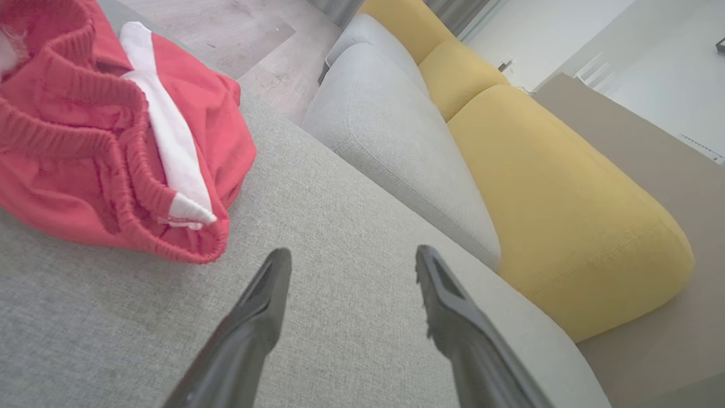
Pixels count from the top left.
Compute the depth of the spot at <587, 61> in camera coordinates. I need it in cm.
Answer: 174.4 centimeters, roughly.
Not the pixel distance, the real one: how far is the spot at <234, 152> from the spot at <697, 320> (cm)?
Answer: Just about 109.0 centimeters.
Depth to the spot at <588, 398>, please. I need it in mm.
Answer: The spot at <588, 398> sits about 485 millimeters away.
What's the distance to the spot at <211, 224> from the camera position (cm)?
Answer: Close to 15.3 centimeters.
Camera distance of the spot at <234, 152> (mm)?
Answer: Approximately 212 millimeters.
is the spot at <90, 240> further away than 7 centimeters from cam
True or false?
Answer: true
